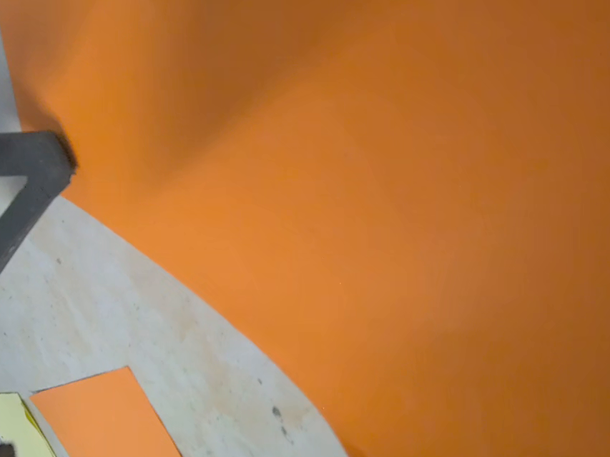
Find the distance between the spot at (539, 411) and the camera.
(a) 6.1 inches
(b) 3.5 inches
(b) 3.5 inches
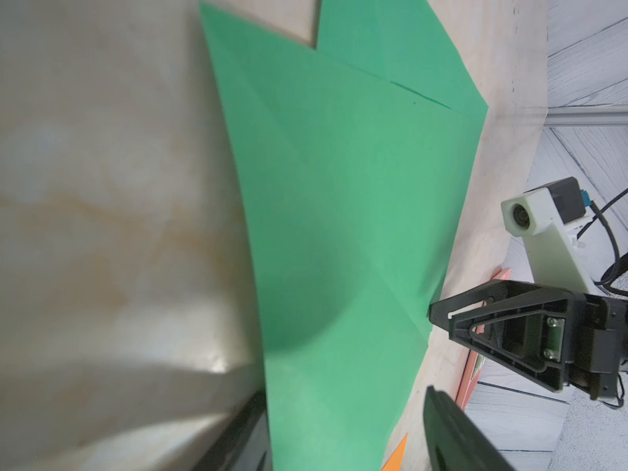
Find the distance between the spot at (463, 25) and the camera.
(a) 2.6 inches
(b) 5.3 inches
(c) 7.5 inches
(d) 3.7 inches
(b) 5.3 inches
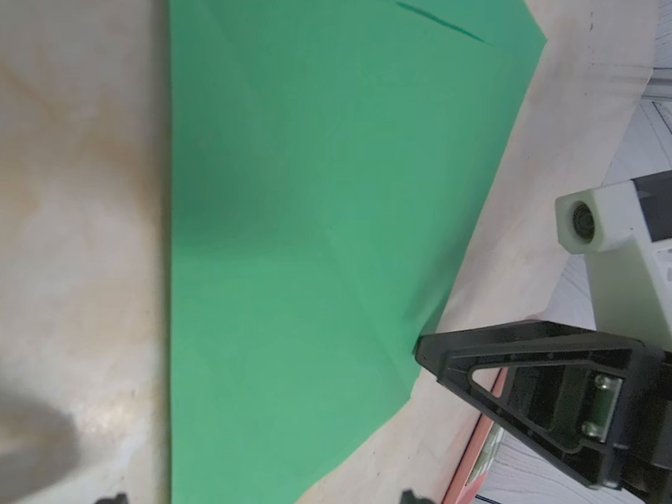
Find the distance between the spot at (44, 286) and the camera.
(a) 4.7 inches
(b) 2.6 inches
(b) 2.6 inches
